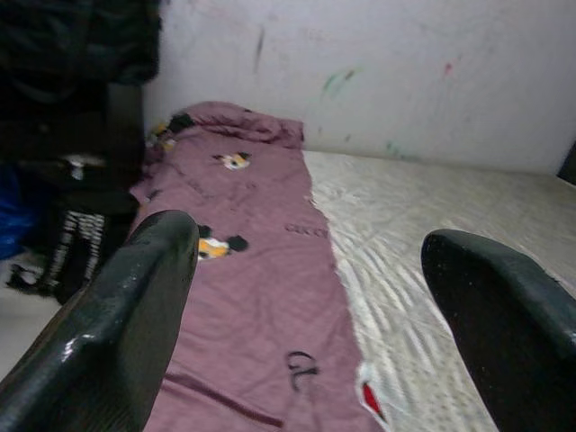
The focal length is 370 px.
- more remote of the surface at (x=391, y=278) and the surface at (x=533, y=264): the surface at (x=391, y=278)
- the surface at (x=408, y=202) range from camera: 118.7 cm
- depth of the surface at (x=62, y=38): 85.8 cm
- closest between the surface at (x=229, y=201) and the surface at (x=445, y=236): the surface at (x=445, y=236)
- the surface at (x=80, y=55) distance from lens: 87.4 cm
